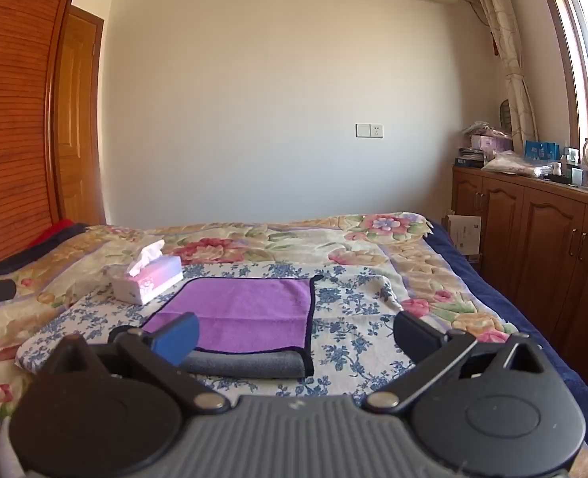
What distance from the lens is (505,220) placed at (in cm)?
113.7

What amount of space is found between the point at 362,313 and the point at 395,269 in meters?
0.27

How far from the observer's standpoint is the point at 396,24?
1446mm

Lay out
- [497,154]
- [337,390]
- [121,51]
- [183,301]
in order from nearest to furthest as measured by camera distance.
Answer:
[337,390], [183,301], [497,154], [121,51]

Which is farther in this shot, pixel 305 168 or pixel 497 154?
pixel 305 168

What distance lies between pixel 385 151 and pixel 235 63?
3.586 ft

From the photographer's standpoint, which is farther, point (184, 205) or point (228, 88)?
point (184, 205)

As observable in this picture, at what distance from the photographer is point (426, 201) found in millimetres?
1763

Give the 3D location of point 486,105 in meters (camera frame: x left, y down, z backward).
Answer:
(-1.303, -0.916, -1.532)

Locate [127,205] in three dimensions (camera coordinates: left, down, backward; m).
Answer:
(1.206, -0.250, -1.888)

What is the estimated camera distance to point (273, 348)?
388 millimetres

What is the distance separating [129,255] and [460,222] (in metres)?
1.61

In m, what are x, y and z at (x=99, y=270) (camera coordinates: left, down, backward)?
(0.583, 0.090, -0.743)

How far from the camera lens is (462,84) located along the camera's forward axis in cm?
151.6

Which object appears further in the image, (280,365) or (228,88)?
(228,88)

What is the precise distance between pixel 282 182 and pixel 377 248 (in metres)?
1.06

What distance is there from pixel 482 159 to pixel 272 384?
1.63 m

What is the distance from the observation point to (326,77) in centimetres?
159.5

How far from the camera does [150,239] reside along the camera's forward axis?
1028 millimetres

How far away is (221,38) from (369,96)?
3.342ft

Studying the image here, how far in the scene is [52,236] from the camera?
2.718 ft

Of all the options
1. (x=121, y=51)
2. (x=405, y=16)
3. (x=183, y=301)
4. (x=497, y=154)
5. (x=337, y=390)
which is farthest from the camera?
(x=121, y=51)

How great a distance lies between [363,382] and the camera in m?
0.32
